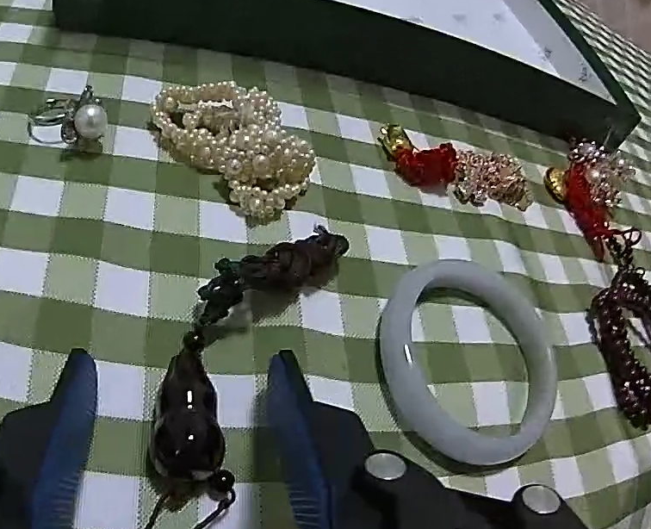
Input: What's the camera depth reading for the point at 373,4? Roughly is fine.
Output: 29 cm
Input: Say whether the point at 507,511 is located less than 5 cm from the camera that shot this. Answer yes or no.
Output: No
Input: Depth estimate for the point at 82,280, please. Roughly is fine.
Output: 13 cm
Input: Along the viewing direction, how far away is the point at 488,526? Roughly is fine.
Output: 8 cm
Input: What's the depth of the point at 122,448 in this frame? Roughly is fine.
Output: 11 cm
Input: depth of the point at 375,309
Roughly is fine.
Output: 17 cm
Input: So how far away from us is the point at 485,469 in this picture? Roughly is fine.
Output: 15 cm
